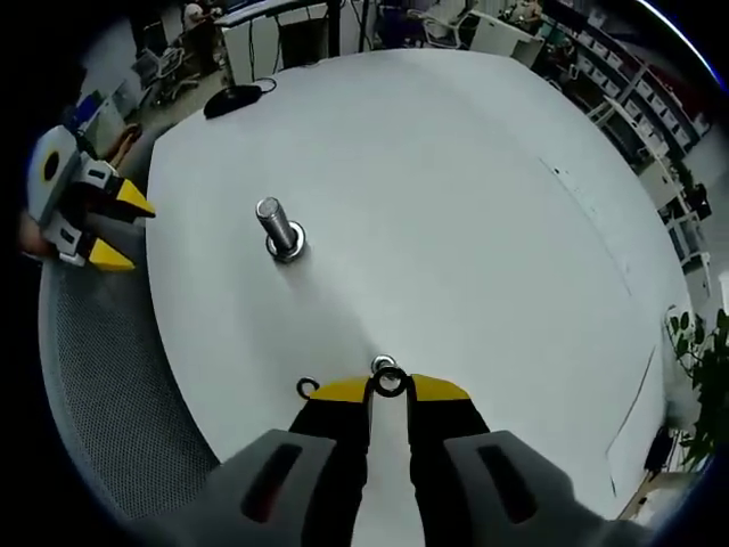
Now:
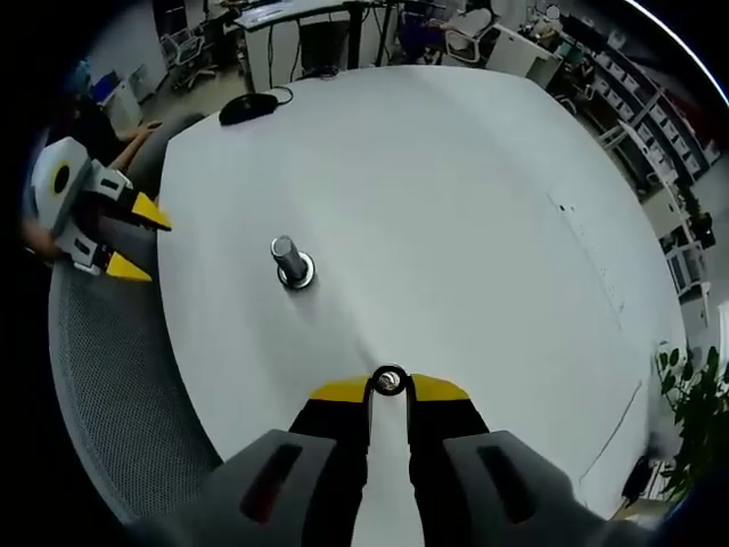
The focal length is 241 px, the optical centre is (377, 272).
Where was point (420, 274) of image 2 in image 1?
[419, 238]
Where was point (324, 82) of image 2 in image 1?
[307, 70]
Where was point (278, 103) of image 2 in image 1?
[262, 92]
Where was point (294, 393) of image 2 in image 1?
[289, 378]
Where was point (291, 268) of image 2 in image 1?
[279, 234]
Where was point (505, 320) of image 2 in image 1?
[514, 284]
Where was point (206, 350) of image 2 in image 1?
[194, 338]
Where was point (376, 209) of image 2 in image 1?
[367, 177]
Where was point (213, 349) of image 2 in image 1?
[201, 336]
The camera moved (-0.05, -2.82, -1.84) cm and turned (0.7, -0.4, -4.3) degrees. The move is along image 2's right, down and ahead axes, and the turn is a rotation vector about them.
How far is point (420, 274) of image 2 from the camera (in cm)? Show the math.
Same point in image 1: (419, 238)
Lens distortion: small
Corrected for the turn = (419, 238) rotated by (-0.7, 0.4, 4.3) degrees = (423, 244)
Parallax in y = 244 - 274 = -30 px
Pixels from centre = 244 - 272 = -28 px
Depth = (focal length * move down - pixels from centre * move ahead) / parallax = (241 * (-2.82) - (-28) * (-1.84)) / (-30) = (-679.62 - 51.52) / (-30) = -731.14 / (-30) = 24.4 cm
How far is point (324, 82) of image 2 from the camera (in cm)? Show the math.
Same point in image 1: (307, 70)
Lens distortion: too large to triangulate
Depth by eye ≈ 36.6 cm
